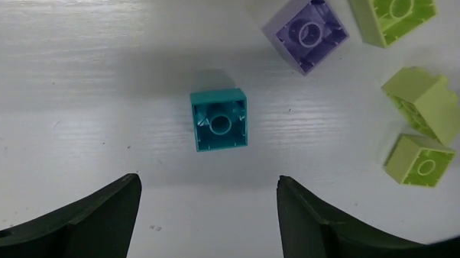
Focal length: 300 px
To line the gripper up with the cyan lego brick at (219, 111), it needs to move 0.8cm right.
The remaining forward travel before the fingers are even with the cyan lego brick at (219, 111) is 4.5cm.
From the lens, the purple lego is about 15.9cm away.
In this image, the purple lego sits on the gripper's right.
